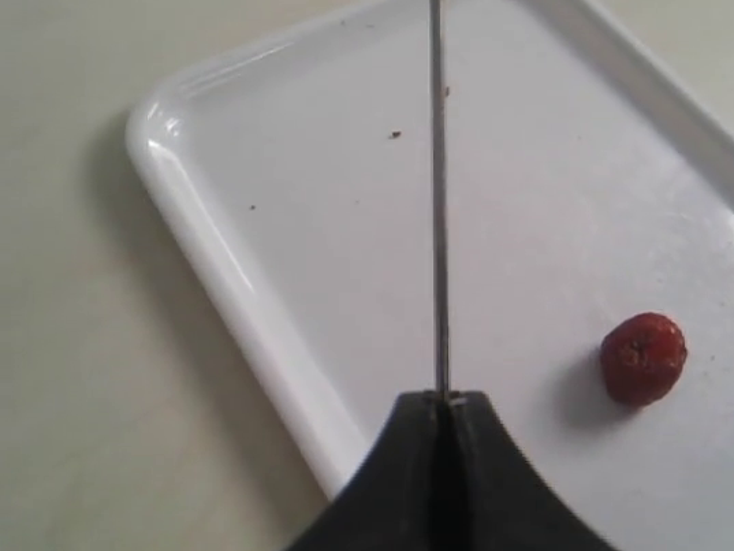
Which sits further from the lens, the dark reddish-brown date seen at (643, 357) or the tray seen at (606, 204)?
My answer is the tray.
Tell me if the dark reddish-brown date seen at (643, 357) would slide into a 7 centimetres opening without touching the sides.
Yes.
